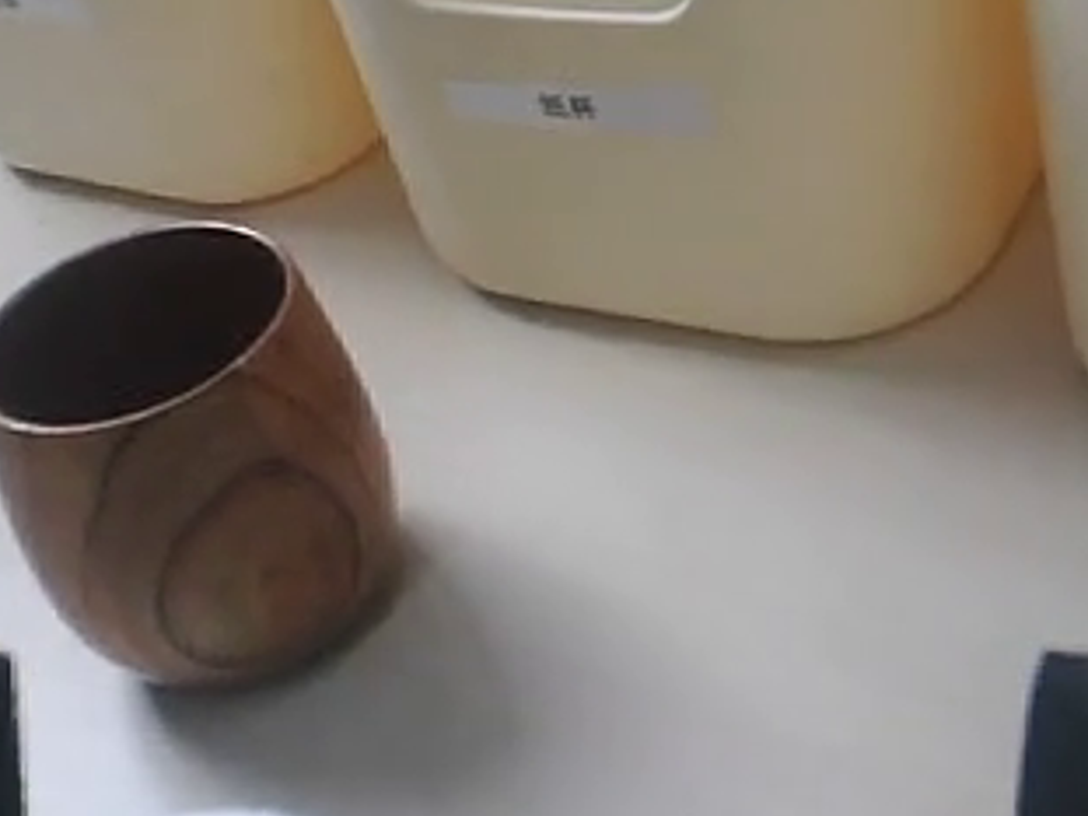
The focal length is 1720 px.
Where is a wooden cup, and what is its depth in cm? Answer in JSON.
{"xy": [173, 408], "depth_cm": 30.6}
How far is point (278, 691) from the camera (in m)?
0.35
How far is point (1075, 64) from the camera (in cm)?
30.3
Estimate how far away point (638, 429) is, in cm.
39.3
